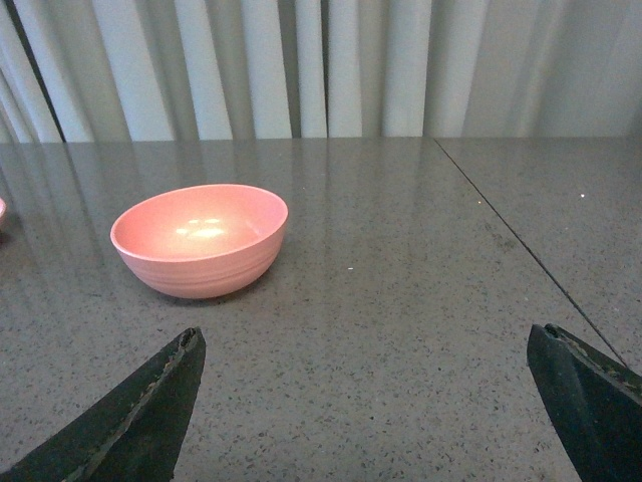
Question: Range to the bowl at (x=202, y=242)?
Answer: 14.9 in

Question: Figure out whether the bowl at (x=202, y=242) lies left or right of the hand.
Answer: left

